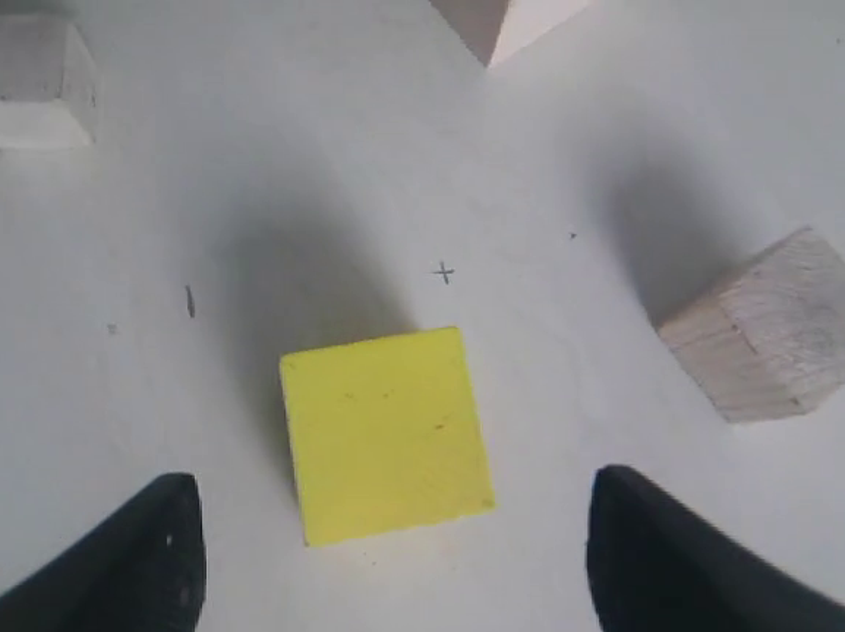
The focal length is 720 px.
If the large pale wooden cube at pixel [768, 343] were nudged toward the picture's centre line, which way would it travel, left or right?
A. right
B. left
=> B
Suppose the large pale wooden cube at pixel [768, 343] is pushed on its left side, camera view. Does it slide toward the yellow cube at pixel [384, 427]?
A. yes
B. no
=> B
